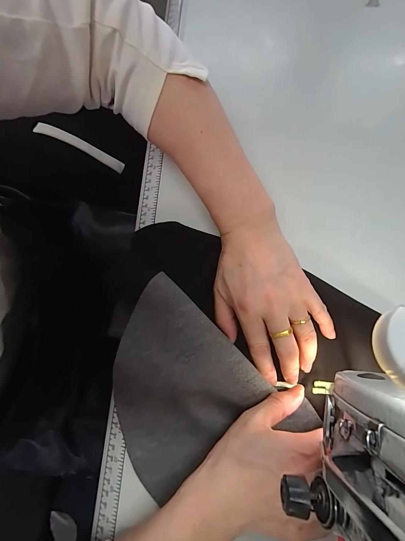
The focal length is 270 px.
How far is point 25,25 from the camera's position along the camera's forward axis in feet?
0.56

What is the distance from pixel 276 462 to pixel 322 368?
10.0 cm

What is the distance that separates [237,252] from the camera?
0.818ft

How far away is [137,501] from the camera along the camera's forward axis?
0.809 ft

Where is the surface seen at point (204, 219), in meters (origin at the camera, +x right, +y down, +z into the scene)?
(0.002, -0.054, 0.290)

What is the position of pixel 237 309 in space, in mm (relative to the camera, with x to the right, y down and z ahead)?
(31, 34, 241)

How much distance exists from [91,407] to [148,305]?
25.0 centimetres

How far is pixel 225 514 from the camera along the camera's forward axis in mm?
195

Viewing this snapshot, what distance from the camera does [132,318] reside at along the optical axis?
0.25m

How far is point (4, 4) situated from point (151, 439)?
0.34 m

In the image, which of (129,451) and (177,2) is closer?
(129,451)

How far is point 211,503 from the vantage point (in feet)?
0.65

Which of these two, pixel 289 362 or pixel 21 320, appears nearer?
pixel 289 362

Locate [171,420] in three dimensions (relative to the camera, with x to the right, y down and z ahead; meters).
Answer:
(-0.029, 0.139, 0.253)

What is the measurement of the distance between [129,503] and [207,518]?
94 millimetres

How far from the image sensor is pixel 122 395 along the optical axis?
0.25 metres

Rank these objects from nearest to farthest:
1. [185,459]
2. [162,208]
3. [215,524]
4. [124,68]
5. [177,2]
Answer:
[215,524]
[124,68]
[185,459]
[162,208]
[177,2]

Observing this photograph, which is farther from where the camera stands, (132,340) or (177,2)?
(177,2)

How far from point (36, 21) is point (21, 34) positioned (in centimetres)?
1.3

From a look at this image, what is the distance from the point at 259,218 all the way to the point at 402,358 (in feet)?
0.59

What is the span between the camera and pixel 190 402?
0.25 metres

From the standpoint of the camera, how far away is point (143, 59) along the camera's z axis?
20.9cm

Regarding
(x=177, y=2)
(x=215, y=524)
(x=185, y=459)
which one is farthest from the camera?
(x=177, y=2)
